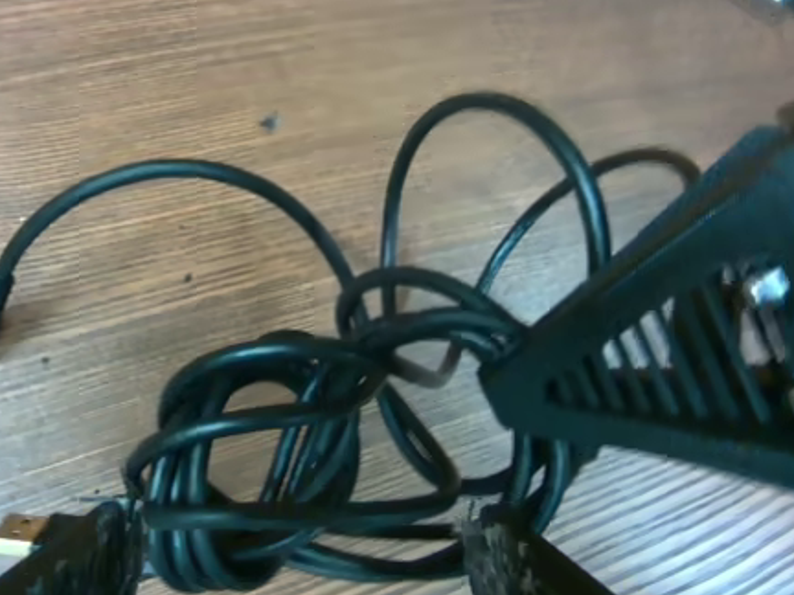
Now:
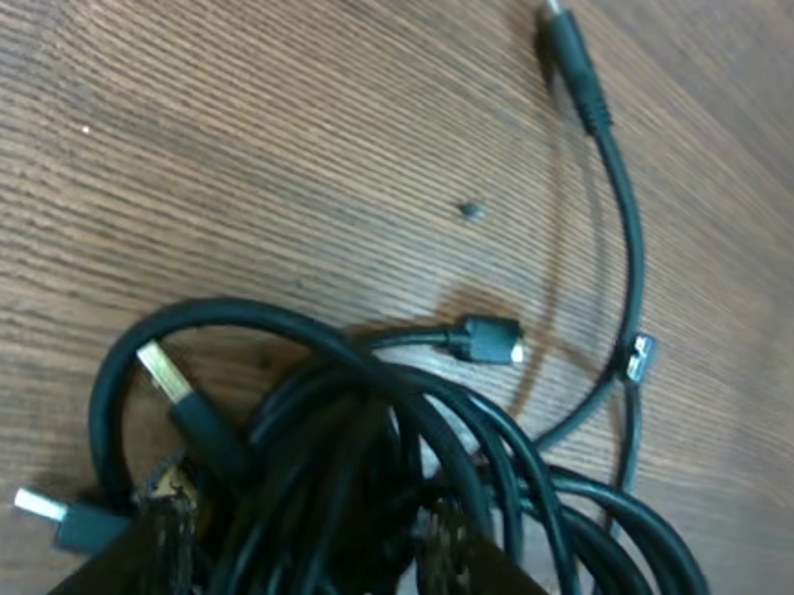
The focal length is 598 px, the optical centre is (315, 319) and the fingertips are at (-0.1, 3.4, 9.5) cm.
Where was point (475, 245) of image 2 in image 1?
[290, 139]
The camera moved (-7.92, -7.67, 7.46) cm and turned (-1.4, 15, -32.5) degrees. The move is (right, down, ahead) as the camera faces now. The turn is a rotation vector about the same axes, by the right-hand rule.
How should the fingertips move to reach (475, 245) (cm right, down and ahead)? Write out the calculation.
In image 1: (290, 139)
Lens distortion: small
Without the rotation = (290, 139) rotated by (1.4, -15, 32.5) degrees = (246, 91)
Parallax in x = 246 - 475 = -229 px
Pixels from centre = 246 - 315 = -69 px
Depth = (focal length × move right - pixels from centre × move ahead) / parallax = (598 × (-7.92) - (-69) × 7.46) / (-229) = (-4736.16 - (-514.74)) / (-229) = -4221.42 / (-229) = 18.4 cm
Right of the camera = (x - centre x) × depth / focal length = (475 - 315) × 18.4 / 598 = 4.9 cm
Down from the camera = (y - centre y) × depth / focal length = (245 - 319) × 18.4 / 598 = -2.3 cm
From the fingertips = (right, down, depth) - fingertips = (4.9, -2.3, 18.4) - (-0.1, 3.4, 9.5) = (5.0, -5.7, 8.9) cm
Would the fingertips close on that exact spot? no
